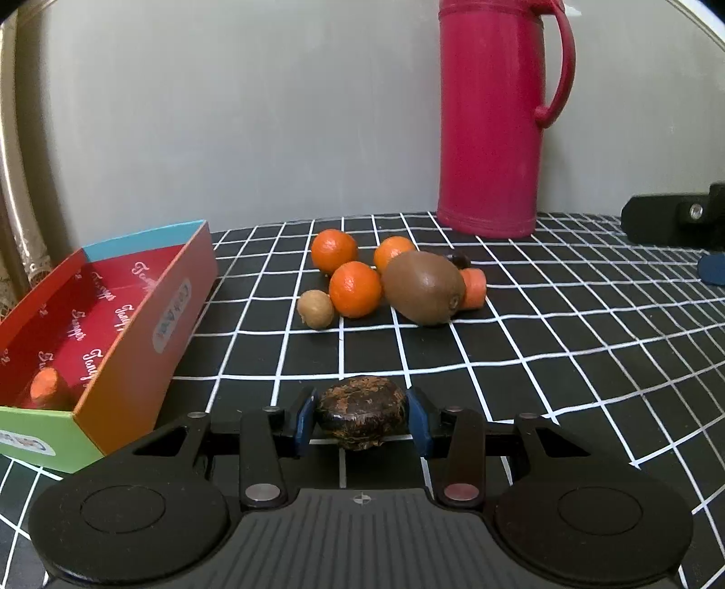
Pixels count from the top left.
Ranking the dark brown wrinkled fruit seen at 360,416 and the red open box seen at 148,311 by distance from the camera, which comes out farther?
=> red open box
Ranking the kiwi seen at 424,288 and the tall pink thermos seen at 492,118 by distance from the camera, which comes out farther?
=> tall pink thermos
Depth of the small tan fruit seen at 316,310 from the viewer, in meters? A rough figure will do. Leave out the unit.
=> 0.23
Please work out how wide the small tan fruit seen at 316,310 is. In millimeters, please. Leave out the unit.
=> 24
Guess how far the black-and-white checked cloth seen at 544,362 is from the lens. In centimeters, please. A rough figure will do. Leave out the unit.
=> 20
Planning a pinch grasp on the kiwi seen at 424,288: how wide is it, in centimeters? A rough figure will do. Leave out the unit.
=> 6
